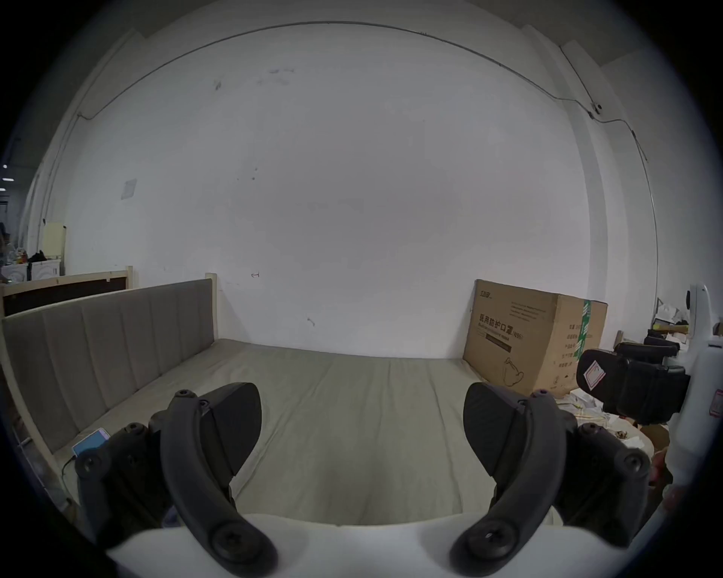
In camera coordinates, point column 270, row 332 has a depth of 110.6 cm.
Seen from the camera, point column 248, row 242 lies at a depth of 104.2 cm.
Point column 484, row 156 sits 102.8 cm from the camera.
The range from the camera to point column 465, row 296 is 114.4 cm.
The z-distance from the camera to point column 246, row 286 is 106.9 cm.
